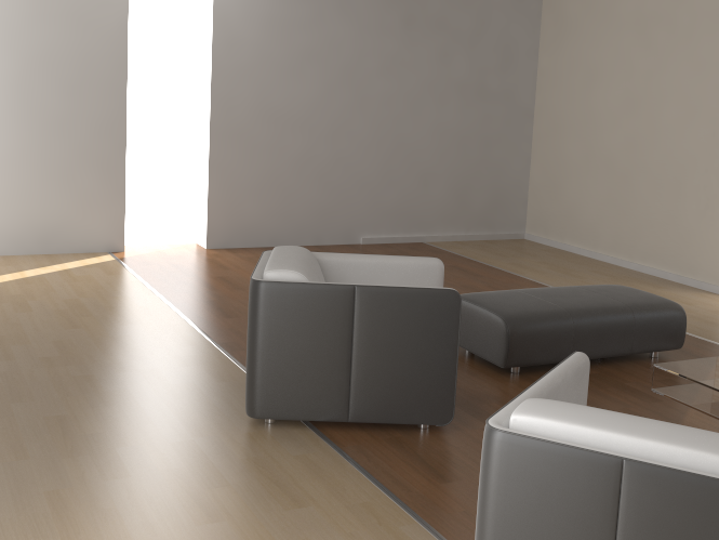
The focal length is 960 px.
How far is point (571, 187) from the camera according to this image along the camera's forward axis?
9185 mm

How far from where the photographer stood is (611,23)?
855cm

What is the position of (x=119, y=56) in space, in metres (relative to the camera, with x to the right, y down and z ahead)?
(-1.95, -1.73, 7.79)

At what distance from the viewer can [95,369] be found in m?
4.95

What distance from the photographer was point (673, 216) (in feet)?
26.2

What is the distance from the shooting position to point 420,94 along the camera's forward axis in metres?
9.05

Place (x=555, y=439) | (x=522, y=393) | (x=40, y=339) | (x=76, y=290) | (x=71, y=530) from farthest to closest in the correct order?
(x=76, y=290) > (x=40, y=339) > (x=71, y=530) > (x=522, y=393) > (x=555, y=439)

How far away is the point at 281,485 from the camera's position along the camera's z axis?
3669 mm

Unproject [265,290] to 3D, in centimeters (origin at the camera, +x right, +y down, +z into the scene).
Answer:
(-40, 9, 409)

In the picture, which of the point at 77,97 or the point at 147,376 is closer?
the point at 147,376

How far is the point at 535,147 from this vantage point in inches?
381

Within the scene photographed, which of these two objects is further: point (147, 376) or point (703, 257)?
point (703, 257)

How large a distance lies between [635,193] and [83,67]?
15.7 feet

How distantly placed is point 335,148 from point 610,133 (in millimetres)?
2520

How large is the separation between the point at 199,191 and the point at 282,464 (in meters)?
5.05

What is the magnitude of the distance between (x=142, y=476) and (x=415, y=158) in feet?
19.5

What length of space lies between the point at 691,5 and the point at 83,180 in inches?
204

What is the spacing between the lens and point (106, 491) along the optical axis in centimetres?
355

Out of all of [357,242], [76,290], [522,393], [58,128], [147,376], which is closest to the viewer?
[522,393]

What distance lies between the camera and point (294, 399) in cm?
419

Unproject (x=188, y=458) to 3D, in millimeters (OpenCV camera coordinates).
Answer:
(-676, 744, 3884)

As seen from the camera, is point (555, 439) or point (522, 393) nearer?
point (555, 439)

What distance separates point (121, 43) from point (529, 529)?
634cm
